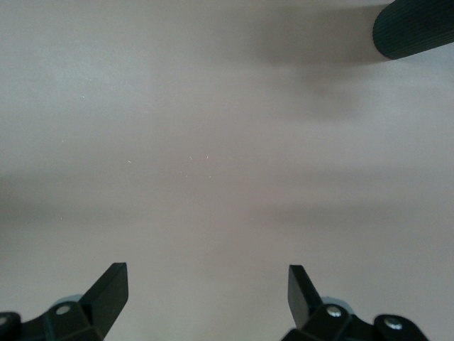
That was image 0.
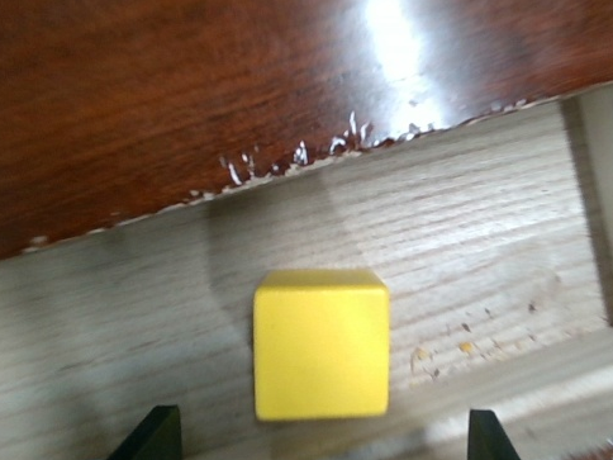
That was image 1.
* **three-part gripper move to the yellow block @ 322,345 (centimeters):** 0.4 left, then 2.0 up, then 2.0 forward
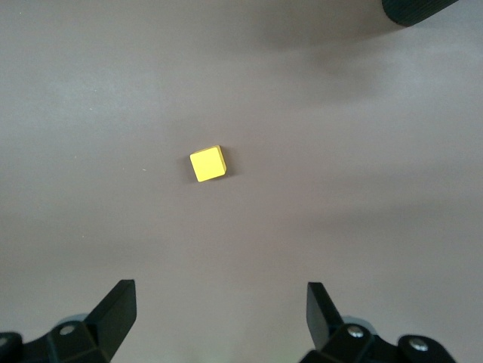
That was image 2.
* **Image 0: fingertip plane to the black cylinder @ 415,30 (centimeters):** 24.3
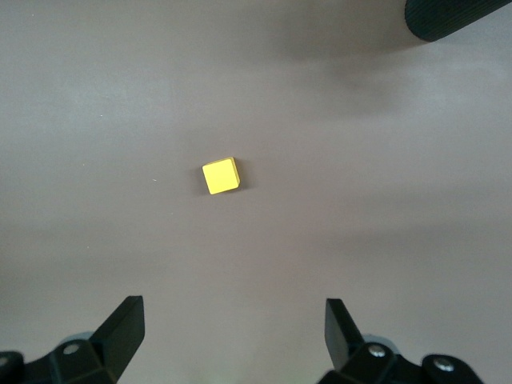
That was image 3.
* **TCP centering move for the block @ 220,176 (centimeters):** 4.8 left, then 4.7 up
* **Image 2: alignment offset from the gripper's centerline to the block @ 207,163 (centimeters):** 4.6 left, then 5.3 up
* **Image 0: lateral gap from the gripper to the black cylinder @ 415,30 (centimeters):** 27.4 right
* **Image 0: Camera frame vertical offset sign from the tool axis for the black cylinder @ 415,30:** up
